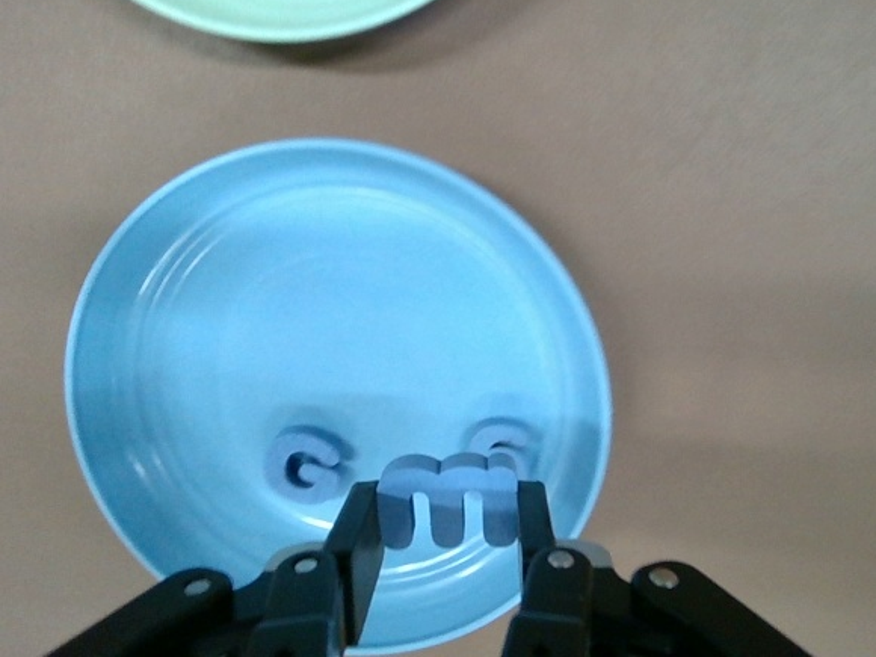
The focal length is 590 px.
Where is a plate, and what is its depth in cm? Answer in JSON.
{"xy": [337, 287], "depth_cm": 22.0}
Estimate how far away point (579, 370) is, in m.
0.209
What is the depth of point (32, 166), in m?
0.222
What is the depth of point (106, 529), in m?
0.254
